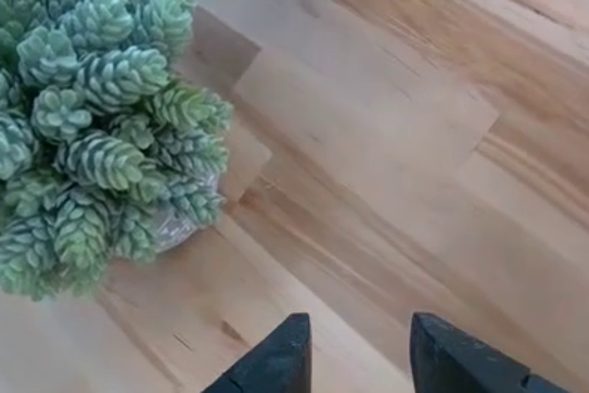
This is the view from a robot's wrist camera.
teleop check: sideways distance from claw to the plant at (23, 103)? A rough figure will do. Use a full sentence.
To line the gripper up with the plant at (23, 103), it needs to move 5in left.
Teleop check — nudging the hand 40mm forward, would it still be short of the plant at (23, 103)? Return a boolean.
True
